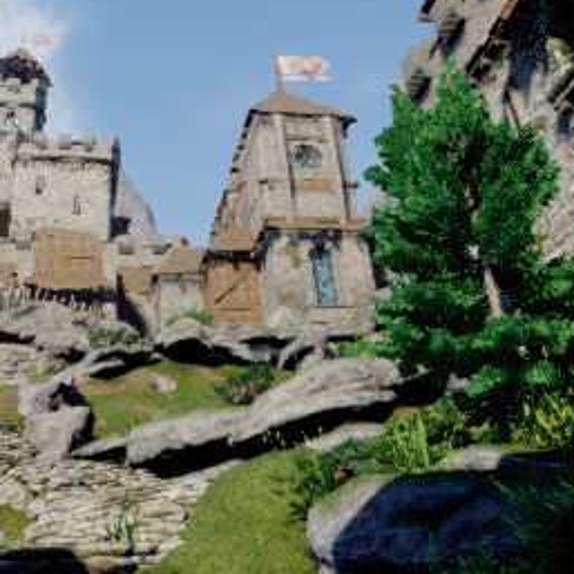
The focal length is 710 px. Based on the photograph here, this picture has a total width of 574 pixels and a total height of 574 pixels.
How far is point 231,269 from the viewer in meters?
44.7

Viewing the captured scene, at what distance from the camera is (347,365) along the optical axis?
17629 millimetres

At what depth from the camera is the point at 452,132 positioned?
13173 millimetres

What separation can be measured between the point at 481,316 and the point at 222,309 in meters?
31.6

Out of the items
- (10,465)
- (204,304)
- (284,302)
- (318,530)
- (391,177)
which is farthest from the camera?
(204,304)

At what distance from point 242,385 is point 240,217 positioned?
3263cm

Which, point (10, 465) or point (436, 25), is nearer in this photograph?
point (10, 465)

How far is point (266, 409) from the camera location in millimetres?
17427

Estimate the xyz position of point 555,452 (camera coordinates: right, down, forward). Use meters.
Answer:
(2.77, 1.74, 8.31)

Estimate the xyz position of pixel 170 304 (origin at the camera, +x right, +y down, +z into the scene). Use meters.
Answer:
(-7.82, 1.09, 45.76)

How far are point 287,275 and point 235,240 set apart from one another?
6.02 m

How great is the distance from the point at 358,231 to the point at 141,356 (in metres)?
19.7

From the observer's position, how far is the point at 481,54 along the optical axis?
87.7 ft

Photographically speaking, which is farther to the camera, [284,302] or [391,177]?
[284,302]

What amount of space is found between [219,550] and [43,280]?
36.9m

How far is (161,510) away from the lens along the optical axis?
1269 cm

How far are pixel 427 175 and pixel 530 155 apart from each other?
6.15ft

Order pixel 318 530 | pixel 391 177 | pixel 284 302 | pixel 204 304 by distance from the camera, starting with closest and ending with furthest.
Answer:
1. pixel 318 530
2. pixel 391 177
3. pixel 284 302
4. pixel 204 304

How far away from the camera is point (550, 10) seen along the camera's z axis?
23.6 metres

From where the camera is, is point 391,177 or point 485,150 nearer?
point 485,150

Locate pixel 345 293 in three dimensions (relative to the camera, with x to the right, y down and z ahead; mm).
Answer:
(2977, 287, 42444)

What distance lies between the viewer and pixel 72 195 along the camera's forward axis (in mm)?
70235

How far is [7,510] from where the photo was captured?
1568 centimetres
